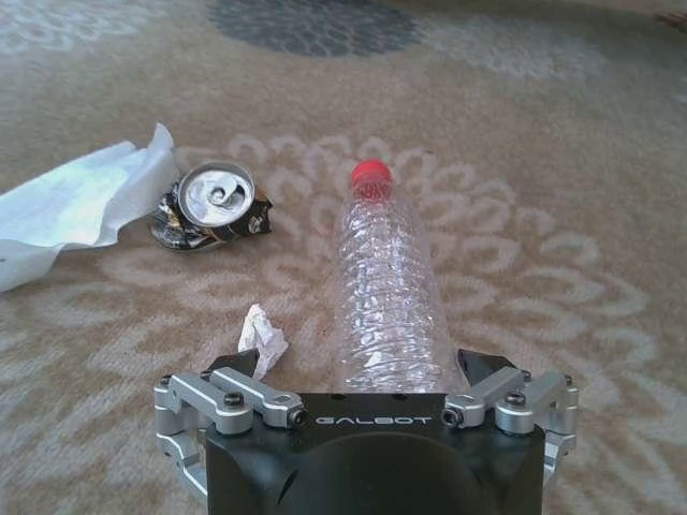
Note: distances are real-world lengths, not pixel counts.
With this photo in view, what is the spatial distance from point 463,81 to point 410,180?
27.8 centimetres

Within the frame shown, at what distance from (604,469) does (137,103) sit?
20.34 inches

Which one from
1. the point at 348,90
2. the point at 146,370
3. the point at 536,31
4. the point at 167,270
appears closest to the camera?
the point at 146,370

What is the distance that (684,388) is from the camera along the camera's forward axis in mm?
256

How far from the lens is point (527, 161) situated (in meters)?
0.443

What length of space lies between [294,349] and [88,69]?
46.9 cm

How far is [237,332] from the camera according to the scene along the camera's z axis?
0.865 feet

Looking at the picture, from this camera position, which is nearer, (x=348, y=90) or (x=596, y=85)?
(x=348, y=90)

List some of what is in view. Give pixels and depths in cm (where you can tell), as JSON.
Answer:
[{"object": "crushed can", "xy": [210, 204], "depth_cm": 29.2}, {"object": "white wrapper", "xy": [76, 204], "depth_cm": 31.9}, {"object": "small crumpled scrap", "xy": [261, 340], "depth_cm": 24.0}, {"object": "bottle", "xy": [384, 290]}]

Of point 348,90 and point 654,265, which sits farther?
point 348,90

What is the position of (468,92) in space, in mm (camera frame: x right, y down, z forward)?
(174, -226, 559)

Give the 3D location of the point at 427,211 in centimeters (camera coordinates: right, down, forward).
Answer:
(7.8, -4.3, 36.7)

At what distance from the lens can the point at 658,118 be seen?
1.800 ft

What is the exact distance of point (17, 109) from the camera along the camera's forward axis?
0.424m

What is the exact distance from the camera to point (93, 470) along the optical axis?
20.0 cm

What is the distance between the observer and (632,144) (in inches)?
19.33

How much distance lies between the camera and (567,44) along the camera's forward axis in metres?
0.739

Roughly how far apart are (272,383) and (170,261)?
12.3 cm
